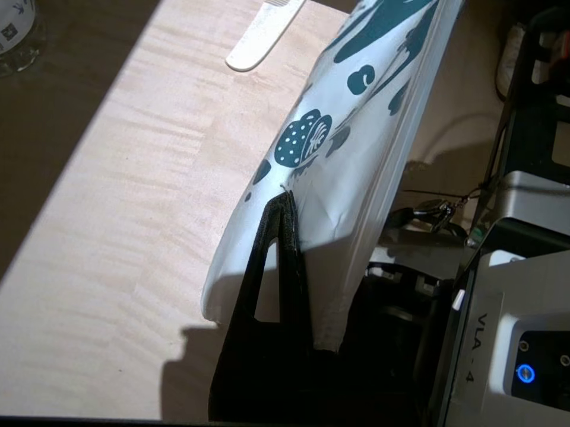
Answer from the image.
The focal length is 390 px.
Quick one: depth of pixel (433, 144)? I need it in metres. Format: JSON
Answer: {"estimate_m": 1.194}
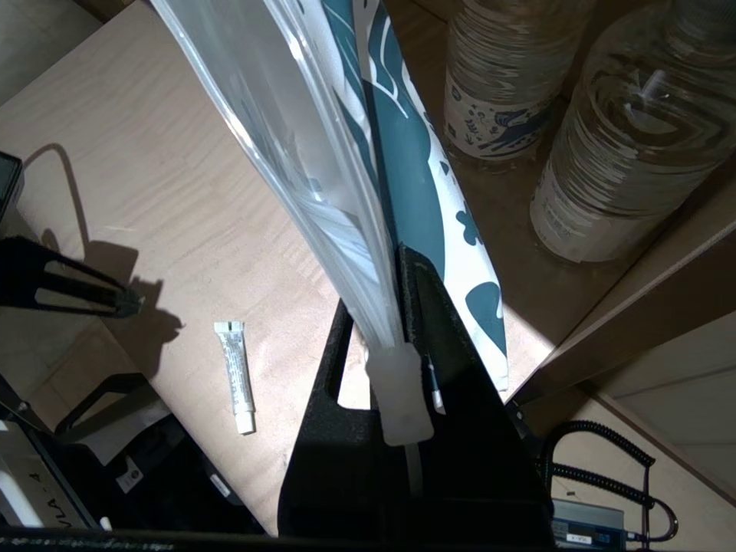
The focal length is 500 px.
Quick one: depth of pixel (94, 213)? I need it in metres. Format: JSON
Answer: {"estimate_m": 0.375}
